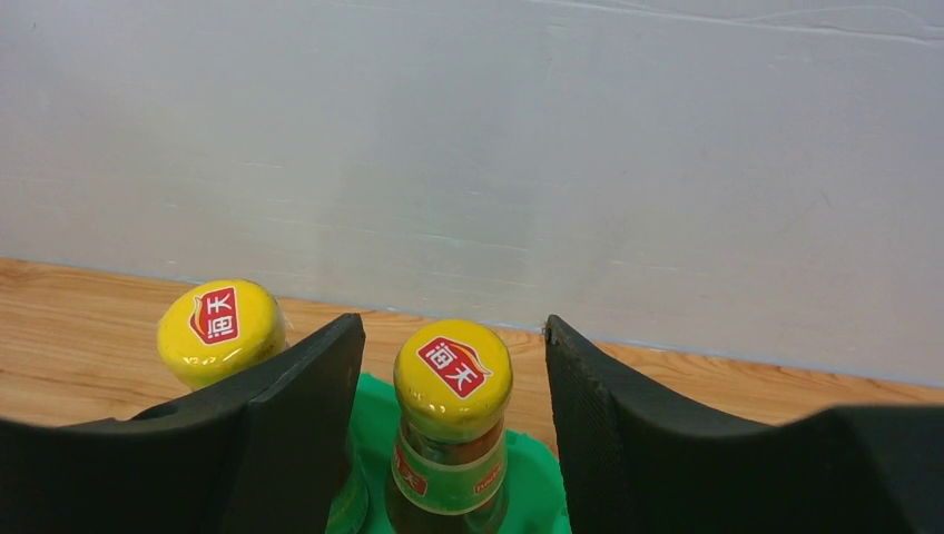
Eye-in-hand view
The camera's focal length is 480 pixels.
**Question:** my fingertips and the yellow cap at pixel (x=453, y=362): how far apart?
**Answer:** About 2.1 centimeters straight-line.

